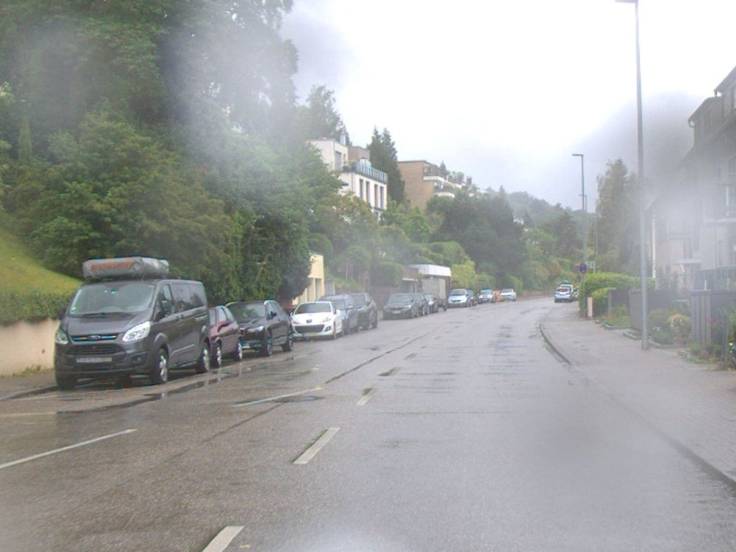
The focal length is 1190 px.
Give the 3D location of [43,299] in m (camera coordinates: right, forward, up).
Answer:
(-7.50, 28.48, -0.53)

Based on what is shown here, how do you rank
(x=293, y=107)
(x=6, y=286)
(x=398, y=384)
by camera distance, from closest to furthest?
(x=398, y=384), (x=6, y=286), (x=293, y=107)

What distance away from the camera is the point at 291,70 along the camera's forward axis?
247 feet

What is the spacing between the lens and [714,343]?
26.4 metres

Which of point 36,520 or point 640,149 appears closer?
point 36,520

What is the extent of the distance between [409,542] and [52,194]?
94.9 ft

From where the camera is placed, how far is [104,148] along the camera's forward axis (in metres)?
34.6

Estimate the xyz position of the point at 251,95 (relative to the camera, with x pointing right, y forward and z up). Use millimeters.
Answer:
(-6942, 72923, 10391)

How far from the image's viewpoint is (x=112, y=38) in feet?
124

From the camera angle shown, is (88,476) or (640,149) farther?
(640,149)

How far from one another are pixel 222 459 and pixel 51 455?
7.26 feet

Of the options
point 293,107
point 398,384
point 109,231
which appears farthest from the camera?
point 293,107

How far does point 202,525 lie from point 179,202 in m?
27.5

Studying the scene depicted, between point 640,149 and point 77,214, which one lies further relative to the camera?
point 77,214

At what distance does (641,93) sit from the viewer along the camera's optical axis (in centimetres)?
3006

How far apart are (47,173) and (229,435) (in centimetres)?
2839

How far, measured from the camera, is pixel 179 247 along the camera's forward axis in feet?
111

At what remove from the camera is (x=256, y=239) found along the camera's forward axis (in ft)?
159

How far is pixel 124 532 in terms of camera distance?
27.3 ft

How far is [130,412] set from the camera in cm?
2194

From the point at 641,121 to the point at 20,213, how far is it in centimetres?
2029

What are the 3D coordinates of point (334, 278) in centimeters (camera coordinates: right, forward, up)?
(-216, 7947, -19)

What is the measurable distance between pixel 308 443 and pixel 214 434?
1.66m
